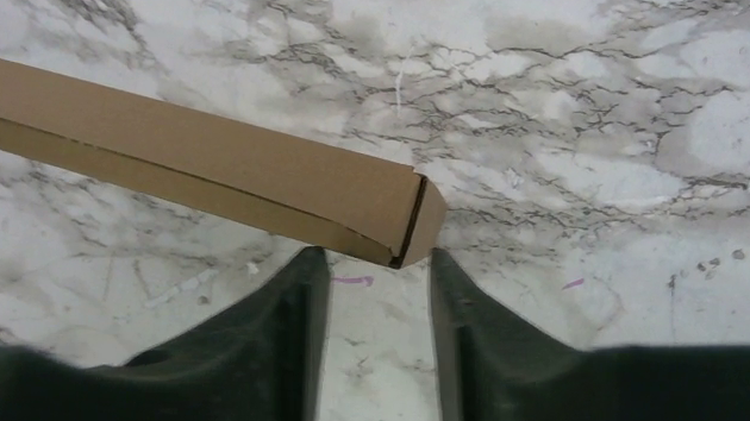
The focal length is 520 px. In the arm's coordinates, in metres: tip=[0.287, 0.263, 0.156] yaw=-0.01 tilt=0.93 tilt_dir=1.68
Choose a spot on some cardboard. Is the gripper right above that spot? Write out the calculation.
Cardboard: pixel (327, 196)
Going straight down, the gripper lands at: (378, 259)
Offset right in the picture: about -0.015 m
Offset up in the picture: about 0.018 m
Picture right, in the arm's axes = (cos(yaw), sin(yaw)) = (cos(-0.01), sin(-0.01)) = (1.000, -0.010)
Picture up, in the arm's axes = (-sin(yaw), cos(yaw)) = (0.010, 1.000)
Move = offset right * picture right + offset up * picture up = -0.015 * (1.000, -0.010) + 0.018 * (0.010, 1.000) = (-0.015, 0.018) m
Goal = tip + move = (0.287, 0.263) + (-0.015, 0.018) = (0.272, 0.281) m
Distance to move = sqrt((-0.015)^2 + 0.018^2) = 0.023 m
Lined up (within 0.02 m)? 0.023 >= 0.02, so no
